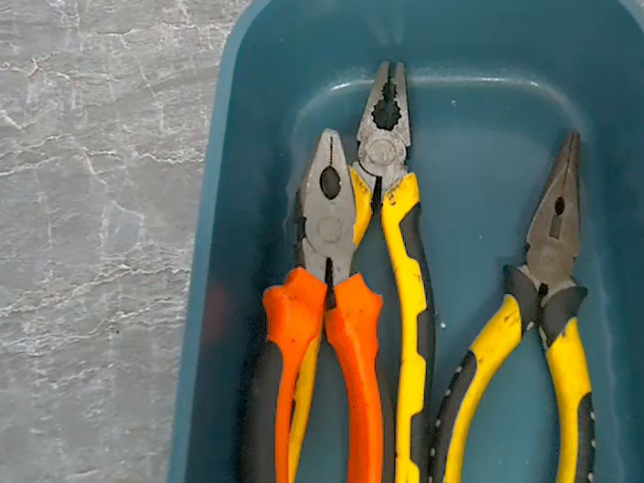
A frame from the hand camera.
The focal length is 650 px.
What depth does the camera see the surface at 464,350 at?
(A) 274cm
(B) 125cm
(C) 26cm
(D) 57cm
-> (C) 26cm
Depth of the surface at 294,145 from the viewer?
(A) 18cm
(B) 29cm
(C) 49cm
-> (B) 29cm
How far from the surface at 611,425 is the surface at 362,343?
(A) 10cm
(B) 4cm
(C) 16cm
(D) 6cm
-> (A) 10cm
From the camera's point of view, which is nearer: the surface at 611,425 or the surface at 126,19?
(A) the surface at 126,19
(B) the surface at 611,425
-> (B) the surface at 611,425
